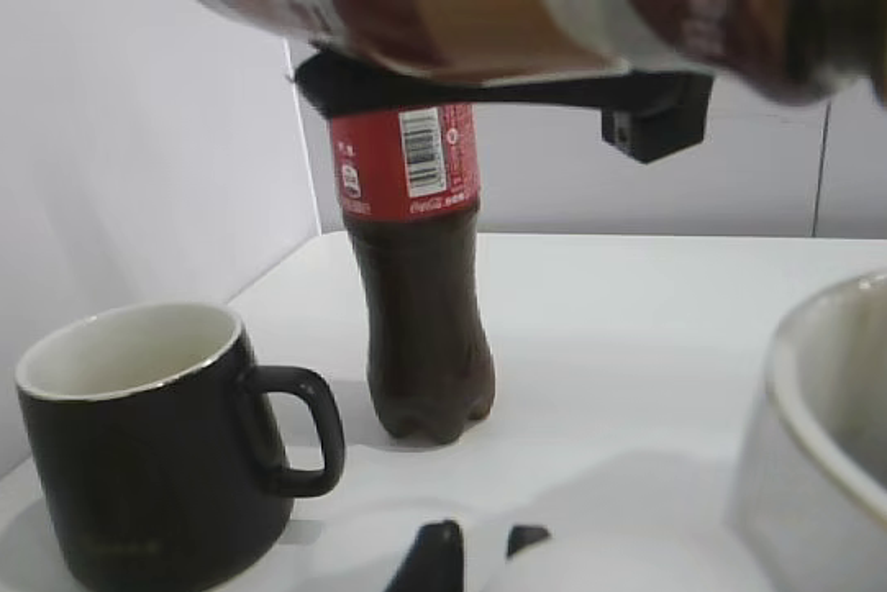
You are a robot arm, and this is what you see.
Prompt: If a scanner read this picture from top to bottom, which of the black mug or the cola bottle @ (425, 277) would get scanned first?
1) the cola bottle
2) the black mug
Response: 1)

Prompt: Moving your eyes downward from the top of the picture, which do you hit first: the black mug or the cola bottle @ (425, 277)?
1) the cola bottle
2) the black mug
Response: 1)

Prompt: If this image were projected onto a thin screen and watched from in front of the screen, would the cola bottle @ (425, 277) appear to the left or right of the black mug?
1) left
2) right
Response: 2)

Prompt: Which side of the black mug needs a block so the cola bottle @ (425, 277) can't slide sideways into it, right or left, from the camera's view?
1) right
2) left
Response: 1)

